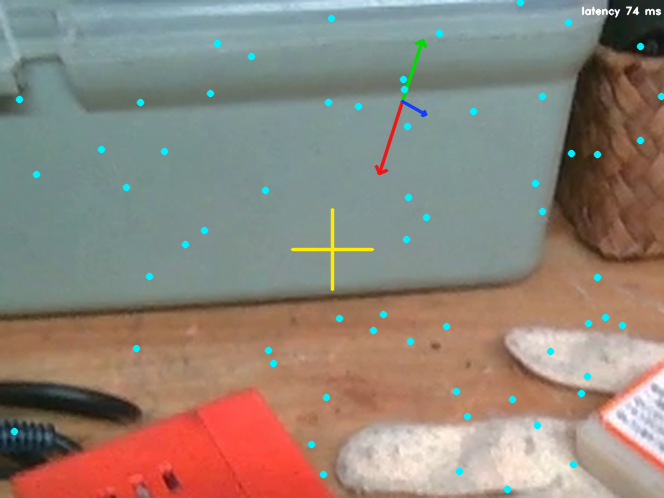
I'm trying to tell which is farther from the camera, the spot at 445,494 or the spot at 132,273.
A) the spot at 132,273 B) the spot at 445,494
A
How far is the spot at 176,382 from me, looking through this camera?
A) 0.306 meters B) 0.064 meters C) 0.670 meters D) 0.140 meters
A
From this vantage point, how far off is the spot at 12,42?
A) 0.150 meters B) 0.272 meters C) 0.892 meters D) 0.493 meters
B
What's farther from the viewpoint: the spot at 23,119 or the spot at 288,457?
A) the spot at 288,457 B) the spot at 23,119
B
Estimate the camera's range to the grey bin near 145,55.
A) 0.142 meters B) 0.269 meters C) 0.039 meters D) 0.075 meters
B
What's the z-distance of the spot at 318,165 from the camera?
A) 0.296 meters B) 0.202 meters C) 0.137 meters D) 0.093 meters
A
